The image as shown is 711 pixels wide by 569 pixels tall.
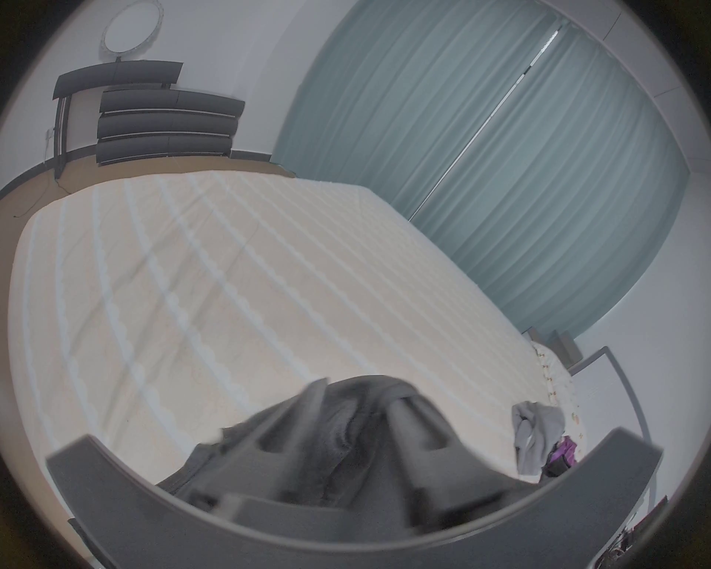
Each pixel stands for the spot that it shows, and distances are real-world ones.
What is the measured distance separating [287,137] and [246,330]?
2143 millimetres

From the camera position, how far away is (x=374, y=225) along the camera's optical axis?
71.1 centimetres

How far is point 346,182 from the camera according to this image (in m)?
1.493

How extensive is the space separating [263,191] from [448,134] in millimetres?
1270

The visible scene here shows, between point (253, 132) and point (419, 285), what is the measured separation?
2037mm

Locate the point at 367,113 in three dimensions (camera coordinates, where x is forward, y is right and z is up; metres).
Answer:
(1.183, 0.102, 1.326)

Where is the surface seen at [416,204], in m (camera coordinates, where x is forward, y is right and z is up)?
(1.297, 0.453, 0.578)

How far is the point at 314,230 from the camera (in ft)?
1.505

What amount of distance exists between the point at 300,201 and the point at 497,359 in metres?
0.813

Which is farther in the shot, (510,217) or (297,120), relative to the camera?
(297,120)

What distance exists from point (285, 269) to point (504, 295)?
1.517m

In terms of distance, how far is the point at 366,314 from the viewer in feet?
1.157

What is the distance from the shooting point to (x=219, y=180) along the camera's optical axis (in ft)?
1.296

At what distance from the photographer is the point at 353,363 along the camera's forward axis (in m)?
0.268

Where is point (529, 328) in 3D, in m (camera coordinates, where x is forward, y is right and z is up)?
(1.198, 1.426, -0.362)

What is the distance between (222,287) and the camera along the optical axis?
0.235 m

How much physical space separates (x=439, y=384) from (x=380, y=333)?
0.156 m

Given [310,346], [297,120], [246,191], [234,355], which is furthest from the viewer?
[297,120]

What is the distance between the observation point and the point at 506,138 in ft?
2.719

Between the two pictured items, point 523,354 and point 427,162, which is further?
point 427,162

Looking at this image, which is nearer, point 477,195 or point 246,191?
point 246,191

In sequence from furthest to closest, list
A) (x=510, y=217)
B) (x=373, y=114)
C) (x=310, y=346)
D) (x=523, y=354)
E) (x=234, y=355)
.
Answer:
(x=373, y=114), (x=510, y=217), (x=523, y=354), (x=310, y=346), (x=234, y=355)

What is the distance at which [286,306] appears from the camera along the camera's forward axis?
27.5cm
